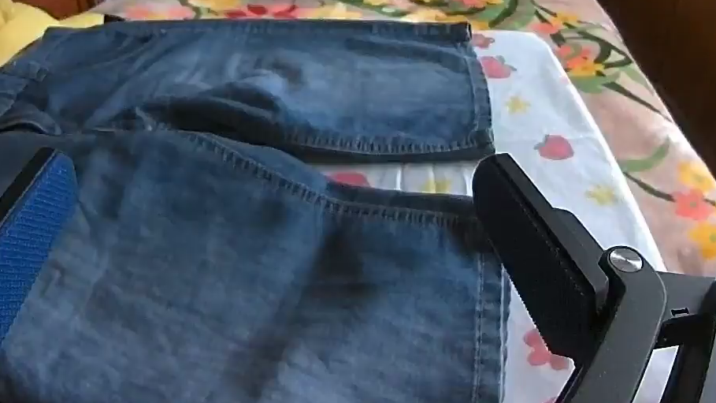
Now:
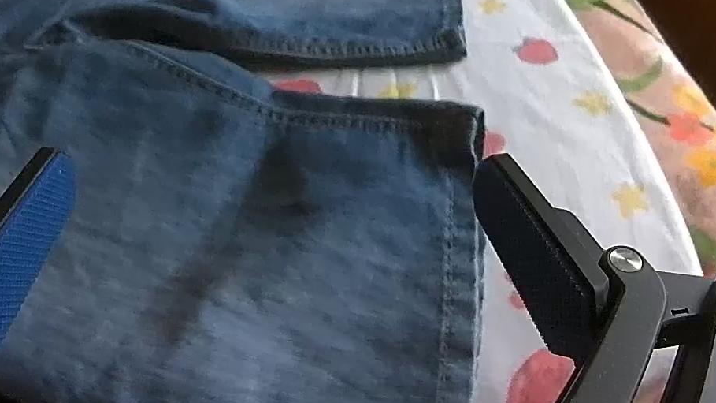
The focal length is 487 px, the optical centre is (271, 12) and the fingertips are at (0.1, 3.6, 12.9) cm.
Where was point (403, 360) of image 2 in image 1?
out of view
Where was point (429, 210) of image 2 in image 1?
[464, 288]
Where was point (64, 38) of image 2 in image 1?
[135, 125]
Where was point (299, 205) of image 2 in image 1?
[357, 285]
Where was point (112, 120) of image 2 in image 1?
[184, 205]
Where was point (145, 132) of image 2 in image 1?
[215, 217]
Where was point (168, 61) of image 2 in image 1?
[236, 155]
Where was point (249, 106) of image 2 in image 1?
[309, 198]
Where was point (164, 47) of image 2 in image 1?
[231, 141]
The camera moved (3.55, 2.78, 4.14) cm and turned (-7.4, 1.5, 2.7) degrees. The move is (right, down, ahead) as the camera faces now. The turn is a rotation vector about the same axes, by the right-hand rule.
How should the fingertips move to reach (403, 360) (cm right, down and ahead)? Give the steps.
Same point in image 1: out of view, so can't triangulate
Depth by eye ≈ 15.4 cm
Right of the camera ≈ 5.3 cm
Down from the camera ≈ 14.0 cm
From the fingertips = (right, down, depth) - fingertips = (5.3, 14.0, 15.4) - (0.1, 3.6, 12.9) = (5.2, 10.4, 2.5) cm
If I closed now, would that point be between the fingertips? no
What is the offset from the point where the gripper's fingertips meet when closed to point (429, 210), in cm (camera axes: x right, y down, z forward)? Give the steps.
Same point in image 1: (464, 288)
Lens distortion: too large to triangulate
Depth by eye ≈ 21.0 cm
Right of the camera ≈ 7.5 cm
Down from the camera ≈ 9.4 cm
From the fingertips = (right, down, depth) - fingertips = (7.5, 9.4, 21.0) - (0.1, 3.6, 12.9) = (7.4, 5.8, 8.1) cm
If I closed now, would that point be between the fingertips? no
